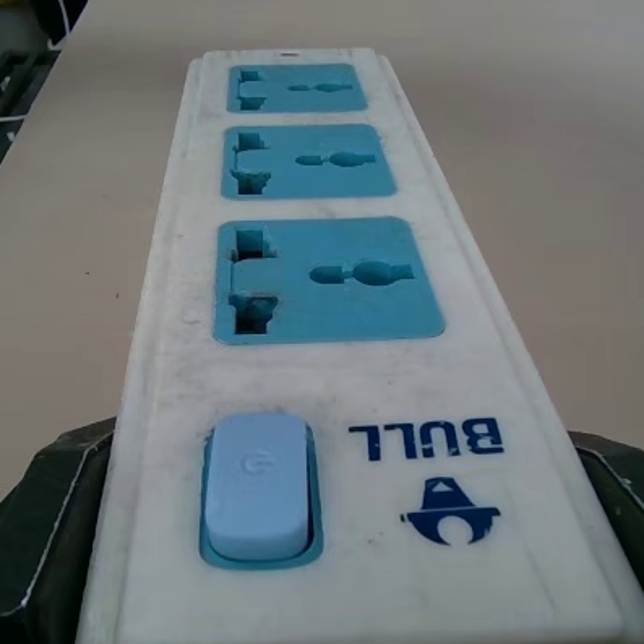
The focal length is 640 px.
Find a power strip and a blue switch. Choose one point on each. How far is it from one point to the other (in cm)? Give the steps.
Power strip: at (354, 521), depth ≈ 6.7 cm
Blue switch: at (257, 477), depth ≈ 6.6 cm
Gap across the image ≈ 1.1 cm
Depth gap = 6.7 - 6.6 = 0.1 cm
Total distance = sqrt(gap across the image^2 + depth gap^2) = sqrt(1.1^2 + 0.1^2) = 1.1 cm
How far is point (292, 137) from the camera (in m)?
0.13
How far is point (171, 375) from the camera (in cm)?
8.1
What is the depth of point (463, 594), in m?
0.06
